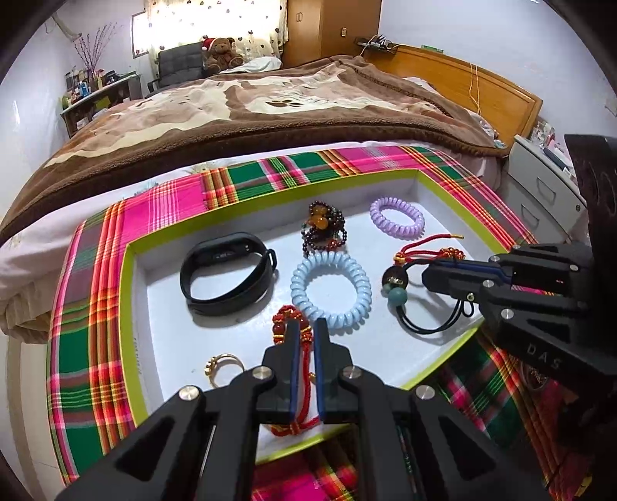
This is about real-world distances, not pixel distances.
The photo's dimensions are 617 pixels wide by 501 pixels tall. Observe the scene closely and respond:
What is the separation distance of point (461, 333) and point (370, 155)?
0.25m

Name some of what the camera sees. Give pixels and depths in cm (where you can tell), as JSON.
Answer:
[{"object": "red beaded bracelet", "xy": [284, 326]}, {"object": "brown blanket", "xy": [270, 104], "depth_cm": 65.7}, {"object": "gold ring", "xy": [222, 366]}, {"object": "blue coil tie", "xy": [332, 289]}, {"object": "black hair tie", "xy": [432, 330]}, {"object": "purple coil tie", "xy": [397, 218]}]

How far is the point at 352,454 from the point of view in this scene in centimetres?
9.5

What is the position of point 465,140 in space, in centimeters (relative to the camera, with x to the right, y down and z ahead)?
(48.3, -37.6, 52.1)

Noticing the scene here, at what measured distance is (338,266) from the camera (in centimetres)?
16.4

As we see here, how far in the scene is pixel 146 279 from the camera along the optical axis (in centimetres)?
15.1

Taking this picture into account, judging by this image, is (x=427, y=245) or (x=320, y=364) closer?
(x=320, y=364)

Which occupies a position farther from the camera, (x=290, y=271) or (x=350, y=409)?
(x=290, y=271)

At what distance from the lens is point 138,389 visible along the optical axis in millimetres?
86

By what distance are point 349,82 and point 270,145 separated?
3.706 ft

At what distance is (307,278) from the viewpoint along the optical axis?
0.16 m

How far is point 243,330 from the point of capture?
13.7 centimetres

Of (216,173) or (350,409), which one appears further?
(216,173)

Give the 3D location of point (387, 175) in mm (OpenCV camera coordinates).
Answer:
(80, -87, 209)

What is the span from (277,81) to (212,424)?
1401 millimetres

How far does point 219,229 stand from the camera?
0.545 feet

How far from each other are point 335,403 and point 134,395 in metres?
0.10

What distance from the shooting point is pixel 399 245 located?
0.19 m
